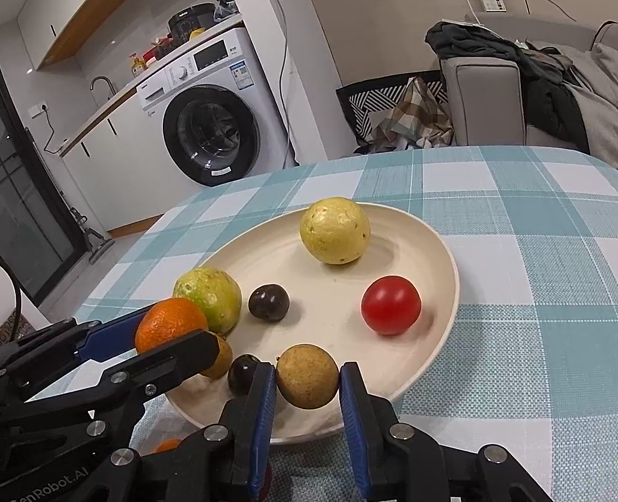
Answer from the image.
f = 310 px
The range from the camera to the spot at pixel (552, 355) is 4.7 in.
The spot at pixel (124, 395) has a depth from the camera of 3.5 in.
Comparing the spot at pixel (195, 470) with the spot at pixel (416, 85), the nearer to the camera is the spot at pixel (195, 470).
